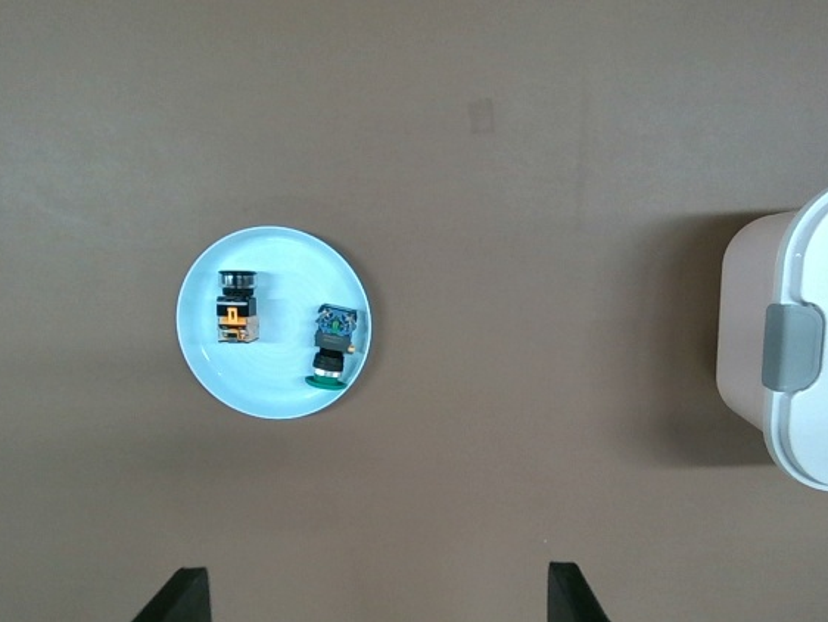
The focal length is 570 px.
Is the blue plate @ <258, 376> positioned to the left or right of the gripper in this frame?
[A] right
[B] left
[B] left
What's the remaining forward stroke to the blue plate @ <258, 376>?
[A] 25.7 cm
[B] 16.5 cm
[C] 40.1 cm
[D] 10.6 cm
[C] 40.1 cm
